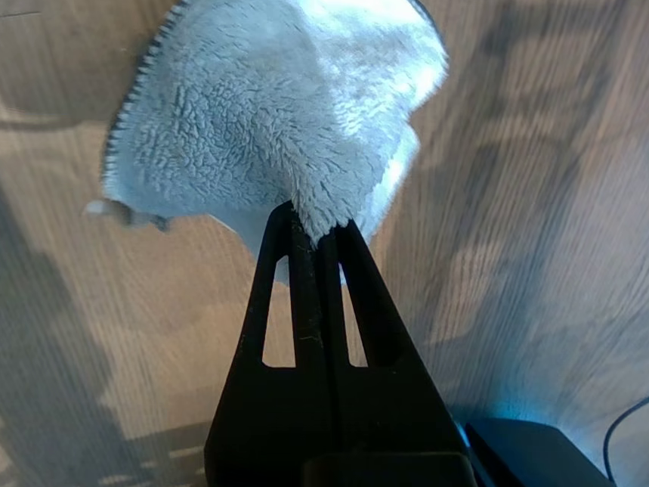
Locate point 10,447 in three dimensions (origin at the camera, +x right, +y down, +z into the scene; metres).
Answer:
(-0.280, 0.183, 0.407)

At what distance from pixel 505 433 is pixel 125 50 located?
0.520 metres

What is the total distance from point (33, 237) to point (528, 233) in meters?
0.413

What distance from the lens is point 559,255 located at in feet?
1.659

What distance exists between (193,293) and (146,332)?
0.052m

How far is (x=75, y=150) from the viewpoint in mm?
282

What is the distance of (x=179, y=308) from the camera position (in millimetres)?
385

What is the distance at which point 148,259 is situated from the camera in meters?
0.347

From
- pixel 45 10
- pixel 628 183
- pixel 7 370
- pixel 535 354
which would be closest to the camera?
pixel 45 10

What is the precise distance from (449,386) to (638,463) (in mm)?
528

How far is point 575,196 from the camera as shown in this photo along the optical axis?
0.458 m

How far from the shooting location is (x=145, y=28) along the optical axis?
259mm

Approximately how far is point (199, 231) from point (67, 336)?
0.135 meters

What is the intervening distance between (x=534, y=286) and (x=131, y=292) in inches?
15.57

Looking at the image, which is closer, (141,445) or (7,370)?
(7,370)

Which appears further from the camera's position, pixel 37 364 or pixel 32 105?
pixel 37 364

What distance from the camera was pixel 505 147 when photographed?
40.4 centimetres

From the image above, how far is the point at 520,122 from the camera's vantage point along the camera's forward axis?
1.292 feet

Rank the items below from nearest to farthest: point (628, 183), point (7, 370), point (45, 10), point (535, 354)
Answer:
1. point (45, 10)
2. point (7, 370)
3. point (628, 183)
4. point (535, 354)

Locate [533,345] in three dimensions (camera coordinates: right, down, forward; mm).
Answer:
(238, 118, 595)

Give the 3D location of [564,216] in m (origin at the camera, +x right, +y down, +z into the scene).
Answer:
(0.215, -0.024, 0.472)

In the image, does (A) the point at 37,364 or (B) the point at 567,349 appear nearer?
(A) the point at 37,364

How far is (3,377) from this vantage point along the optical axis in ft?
1.179
